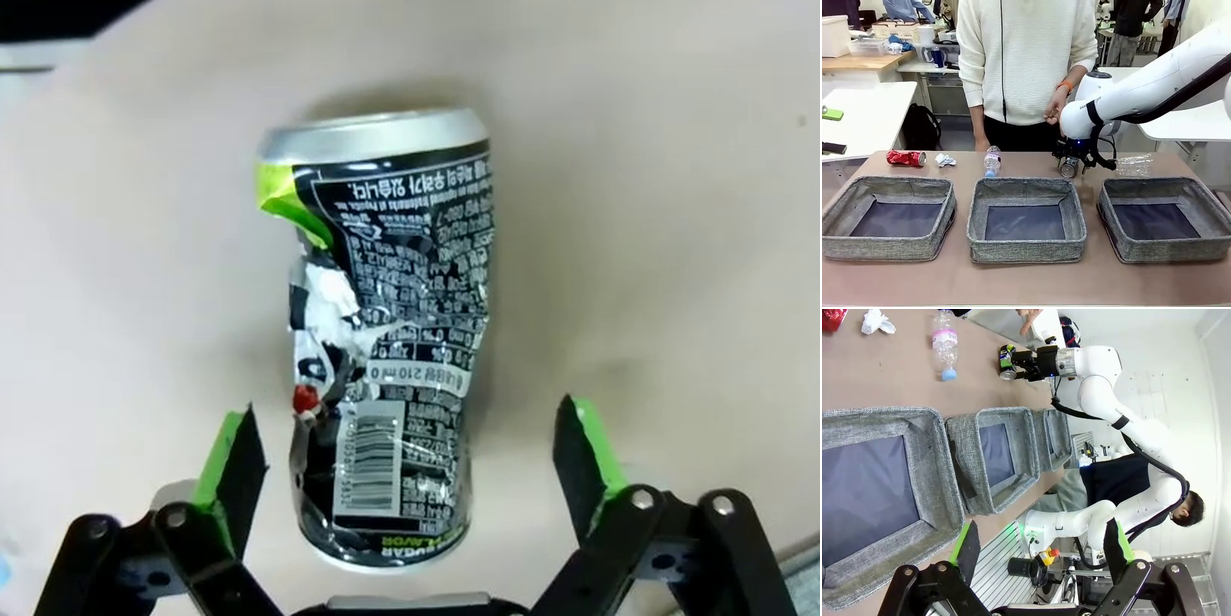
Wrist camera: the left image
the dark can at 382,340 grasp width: 4.4cm
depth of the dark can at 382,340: 11.3cm
